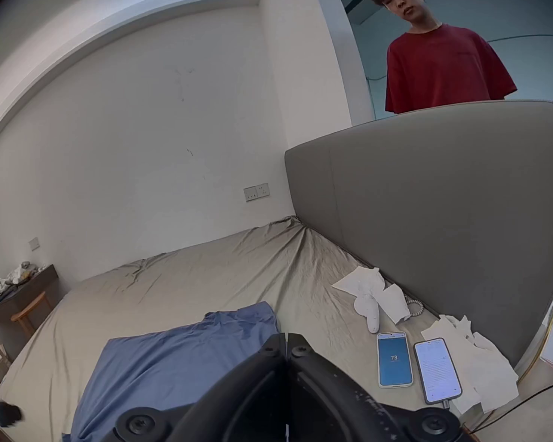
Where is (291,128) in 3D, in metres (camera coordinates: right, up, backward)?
(0.093, 0.608, -1.317)

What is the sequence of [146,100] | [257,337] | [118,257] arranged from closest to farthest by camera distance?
[257,337]
[146,100]
[118,257]

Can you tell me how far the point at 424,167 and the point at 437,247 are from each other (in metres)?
0.18

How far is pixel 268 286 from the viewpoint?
0.76 meters

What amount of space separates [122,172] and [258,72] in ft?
3.94

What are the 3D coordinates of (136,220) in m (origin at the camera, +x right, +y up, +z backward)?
(-1.031, 0.029, -1.354)

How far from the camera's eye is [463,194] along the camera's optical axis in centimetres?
28.9

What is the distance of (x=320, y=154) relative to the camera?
86.2cm

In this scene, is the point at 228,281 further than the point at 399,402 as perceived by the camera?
Yes

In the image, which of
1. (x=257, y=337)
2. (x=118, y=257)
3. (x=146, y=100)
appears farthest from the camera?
(x=118, y=257)

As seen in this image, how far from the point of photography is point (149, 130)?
125.3 cm

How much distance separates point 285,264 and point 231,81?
1.30 m

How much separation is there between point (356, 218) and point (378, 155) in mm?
266

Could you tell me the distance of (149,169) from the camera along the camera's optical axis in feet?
4.29

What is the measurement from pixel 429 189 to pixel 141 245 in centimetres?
170.3

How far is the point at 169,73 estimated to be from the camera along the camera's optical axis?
1.18 meters

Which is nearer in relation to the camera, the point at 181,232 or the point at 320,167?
the point at 320,167

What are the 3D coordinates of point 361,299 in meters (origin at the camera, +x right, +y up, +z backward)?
(0.238, -0.218, -0.533)

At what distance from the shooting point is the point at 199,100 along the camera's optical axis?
1.28 metres

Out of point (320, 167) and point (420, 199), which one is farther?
point (320, 167)

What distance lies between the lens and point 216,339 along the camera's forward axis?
52.8 centimetres

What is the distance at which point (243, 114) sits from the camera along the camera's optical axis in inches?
53.99

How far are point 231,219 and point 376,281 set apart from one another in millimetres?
1130
